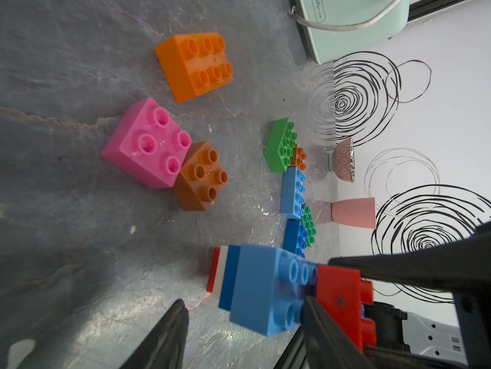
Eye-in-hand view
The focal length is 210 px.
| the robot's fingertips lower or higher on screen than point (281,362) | higher |
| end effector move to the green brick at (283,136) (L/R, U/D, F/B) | 5.0 cm right; 2.5 cm up; 19.0 cm forward |
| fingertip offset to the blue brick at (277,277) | 1.5 cm right; 1.3 cm up; 0.3 cm forward |
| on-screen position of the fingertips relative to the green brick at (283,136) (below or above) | below |
